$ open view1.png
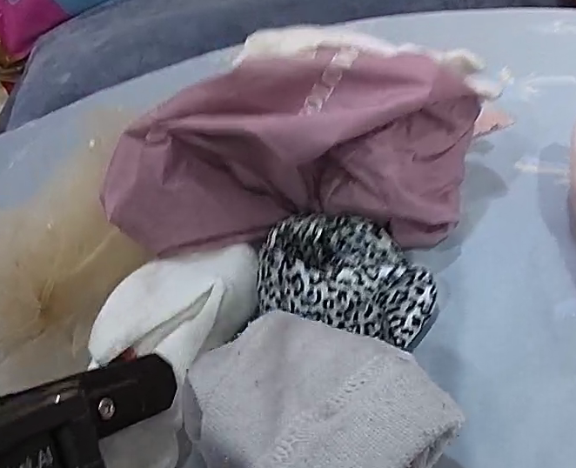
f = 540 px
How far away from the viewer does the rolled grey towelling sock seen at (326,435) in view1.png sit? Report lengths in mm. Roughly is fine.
about 100 millimeters
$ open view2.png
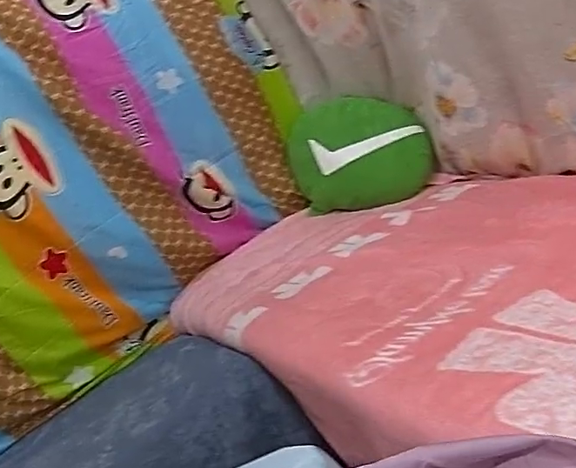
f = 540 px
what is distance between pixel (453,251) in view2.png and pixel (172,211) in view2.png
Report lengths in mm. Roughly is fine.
about 642 millimeters
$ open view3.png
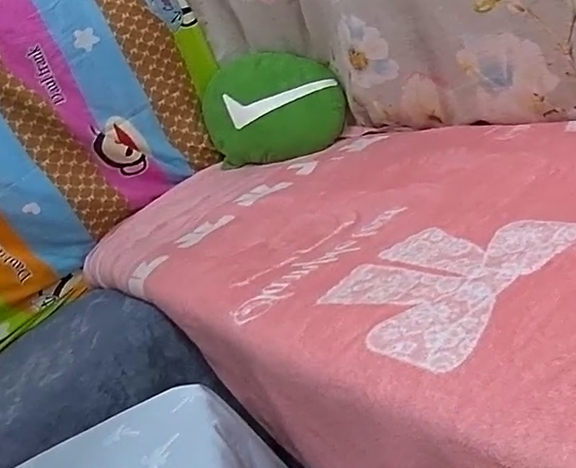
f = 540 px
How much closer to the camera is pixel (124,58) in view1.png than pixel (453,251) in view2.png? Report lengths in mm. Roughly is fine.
273 millimeters
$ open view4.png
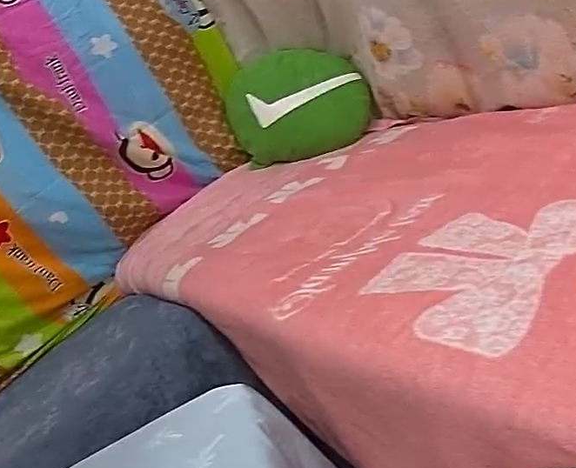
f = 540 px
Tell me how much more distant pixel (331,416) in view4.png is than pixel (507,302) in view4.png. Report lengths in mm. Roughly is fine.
about 161 millimeters
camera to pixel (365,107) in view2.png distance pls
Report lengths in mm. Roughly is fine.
about 1330 millimeters
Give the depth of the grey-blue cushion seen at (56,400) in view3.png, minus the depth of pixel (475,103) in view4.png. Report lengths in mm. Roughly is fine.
-286 millimeters
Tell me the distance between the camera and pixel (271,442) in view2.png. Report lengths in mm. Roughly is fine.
about 878 millimeters
